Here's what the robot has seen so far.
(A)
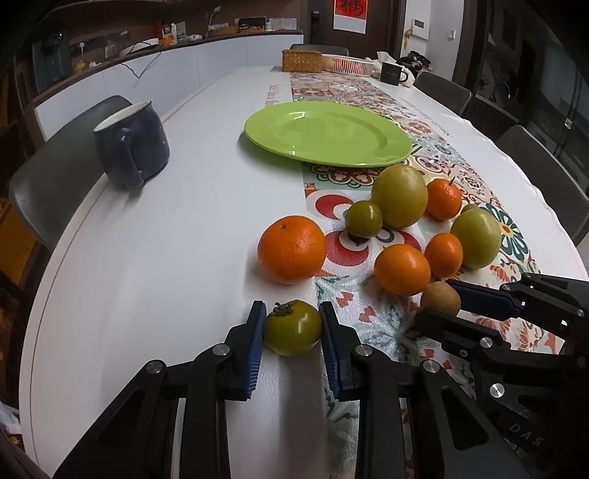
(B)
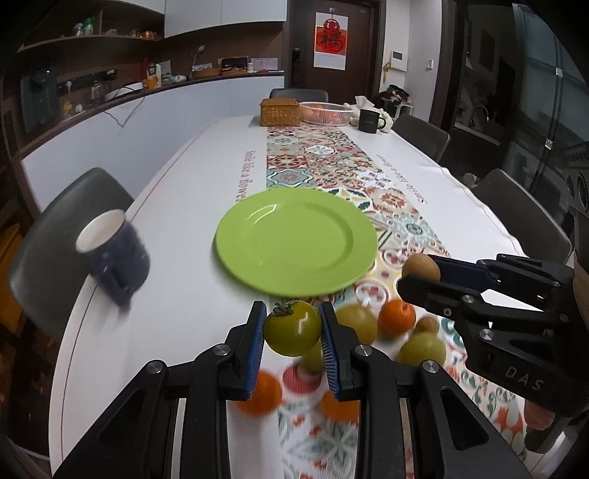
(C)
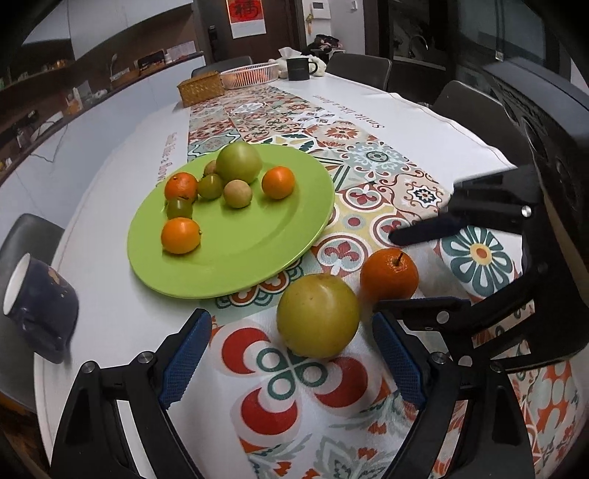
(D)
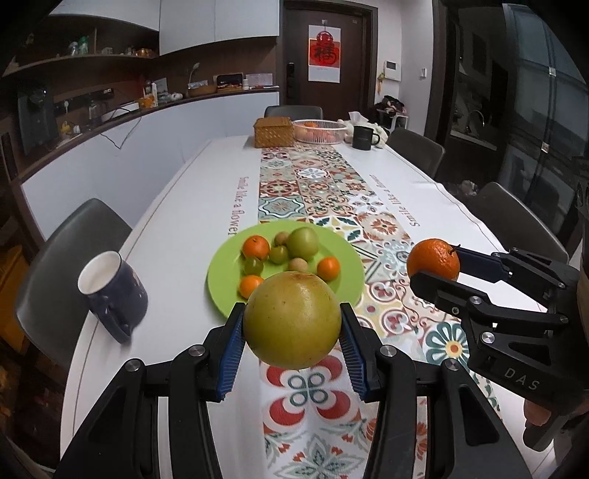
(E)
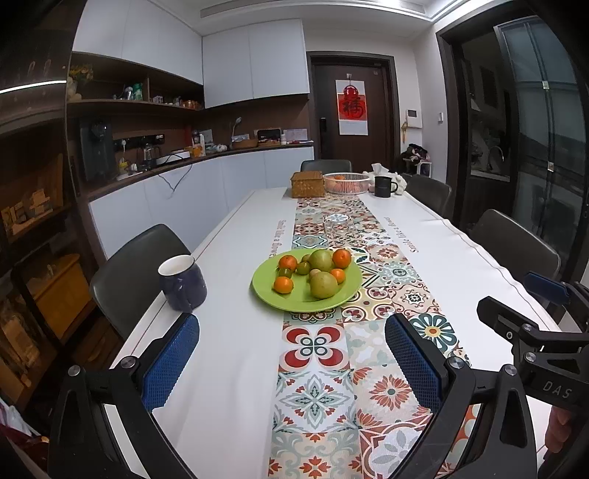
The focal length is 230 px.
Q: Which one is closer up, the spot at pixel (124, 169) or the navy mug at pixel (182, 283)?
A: the navy mug at pixel (182, 283)
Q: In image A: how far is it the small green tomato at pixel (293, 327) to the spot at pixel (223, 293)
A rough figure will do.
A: approx. 0.06 metres
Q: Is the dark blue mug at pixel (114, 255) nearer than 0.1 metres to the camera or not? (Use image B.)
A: no
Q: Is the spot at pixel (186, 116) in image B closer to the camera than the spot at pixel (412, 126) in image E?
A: yes
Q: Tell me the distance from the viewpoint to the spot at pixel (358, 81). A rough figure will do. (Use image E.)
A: approx. 1.96 metres
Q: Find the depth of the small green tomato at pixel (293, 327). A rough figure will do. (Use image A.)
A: approx. 0.10 metres
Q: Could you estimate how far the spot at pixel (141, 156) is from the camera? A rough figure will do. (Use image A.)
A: approx. 0.19 metres
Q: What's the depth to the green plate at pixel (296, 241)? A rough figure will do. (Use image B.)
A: approx. 0.31 metres
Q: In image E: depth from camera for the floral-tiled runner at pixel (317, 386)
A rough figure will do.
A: approx. 0.26 metres
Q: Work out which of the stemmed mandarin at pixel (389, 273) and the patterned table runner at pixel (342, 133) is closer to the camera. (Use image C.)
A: the stemmed mandarin
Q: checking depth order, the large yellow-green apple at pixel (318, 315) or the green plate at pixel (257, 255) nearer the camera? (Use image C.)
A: the large yellow-green apple
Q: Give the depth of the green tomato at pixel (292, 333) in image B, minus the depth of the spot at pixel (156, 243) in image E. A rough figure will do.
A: -0.47 metres
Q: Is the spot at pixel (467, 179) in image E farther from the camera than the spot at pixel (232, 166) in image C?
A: yes
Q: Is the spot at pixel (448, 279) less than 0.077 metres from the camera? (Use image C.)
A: no
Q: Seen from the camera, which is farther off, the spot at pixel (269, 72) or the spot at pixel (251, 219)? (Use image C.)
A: the spot at pixel (269, 72)
